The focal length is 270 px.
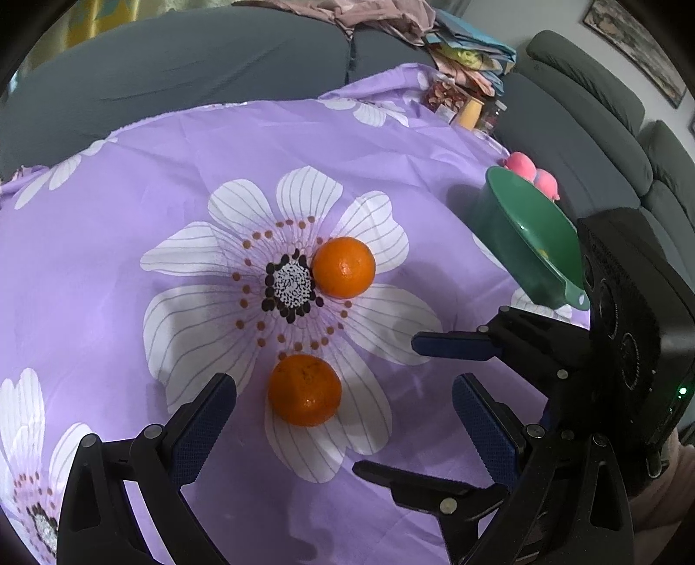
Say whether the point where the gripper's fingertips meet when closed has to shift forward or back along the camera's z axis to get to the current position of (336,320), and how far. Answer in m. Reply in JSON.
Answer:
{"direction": "forward", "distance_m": 0.067}

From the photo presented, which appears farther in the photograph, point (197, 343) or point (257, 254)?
point (257, 254)

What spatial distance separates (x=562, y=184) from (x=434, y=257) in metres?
0.729

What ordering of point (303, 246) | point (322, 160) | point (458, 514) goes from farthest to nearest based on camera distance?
point (322, 160) → point (303, 246) → point (458, 514)

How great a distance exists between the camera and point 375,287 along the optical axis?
219 mm

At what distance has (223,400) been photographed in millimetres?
95

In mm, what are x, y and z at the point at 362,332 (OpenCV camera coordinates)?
(12, 26, 197)

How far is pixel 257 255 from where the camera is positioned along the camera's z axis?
0.579 ft

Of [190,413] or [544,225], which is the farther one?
[544,225]

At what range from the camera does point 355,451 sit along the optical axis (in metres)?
0.148

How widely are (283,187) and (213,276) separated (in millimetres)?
109

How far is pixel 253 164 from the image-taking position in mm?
245

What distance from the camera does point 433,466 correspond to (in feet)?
0.487

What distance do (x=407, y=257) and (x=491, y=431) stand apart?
0.607 ft

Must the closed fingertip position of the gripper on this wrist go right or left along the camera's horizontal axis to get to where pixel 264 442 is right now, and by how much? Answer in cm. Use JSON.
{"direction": "left", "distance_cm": 4.4}

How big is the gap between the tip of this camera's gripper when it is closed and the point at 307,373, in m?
0.022

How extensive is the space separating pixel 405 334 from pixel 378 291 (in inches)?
1.64

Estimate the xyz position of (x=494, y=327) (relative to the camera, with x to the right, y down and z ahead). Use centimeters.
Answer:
(9.4, 1.9, 15.2)

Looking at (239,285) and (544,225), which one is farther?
(544,225)

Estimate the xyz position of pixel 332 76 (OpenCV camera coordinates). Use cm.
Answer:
(-2.9, -47.6, 43.2)

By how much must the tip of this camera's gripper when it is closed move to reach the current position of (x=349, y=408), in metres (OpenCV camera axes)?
(0.002, 0.037, 0.033)

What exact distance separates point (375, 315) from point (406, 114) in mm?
531

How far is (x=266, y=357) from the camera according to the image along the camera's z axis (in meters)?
0.165

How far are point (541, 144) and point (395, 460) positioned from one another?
907 millimetres

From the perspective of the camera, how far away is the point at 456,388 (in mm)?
104

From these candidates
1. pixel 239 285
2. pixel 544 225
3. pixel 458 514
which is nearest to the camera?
pixel 458 514

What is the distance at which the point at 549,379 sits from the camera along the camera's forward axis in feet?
0.356
